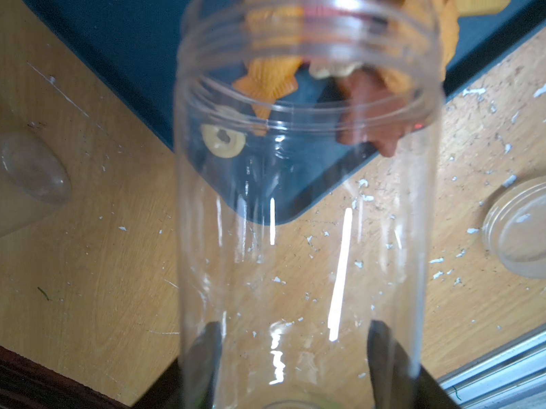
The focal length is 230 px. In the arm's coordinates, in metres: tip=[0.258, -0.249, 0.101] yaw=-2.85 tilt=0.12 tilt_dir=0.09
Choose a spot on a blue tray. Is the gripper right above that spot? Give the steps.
Blue tray: pixel (121, 36)
Going straight down, the gripper lands at: (304, 218)
Offset right in the image ≈ -0.109 m
Offset up in the image ≈ 0.114 m
Image right, in the arm's axes = (cos(yaw), sin(yaw)) = (cos(-2.85), sin(-2.85)) = (-0.958, -0.287)
Image up, in the arm's axes = (-sin(yaw), cos(yaw)) = (0.287, -0.958)
Move = offset right × image right + offset up × image up = -0.109 × (-0.958, -0.287) + 0.114 × (0.287, -0.958) = (0.137, -0.078) m
Target = tip + move = (0.258, -0.249) + (0.137, -0.078) = (0.395, -0.327) m
Length of the move = √(0.137² + (-0.078)²) = 0.158 m
Lined up (within 0.02 m)? 0.158 ≥ 0.02, so no
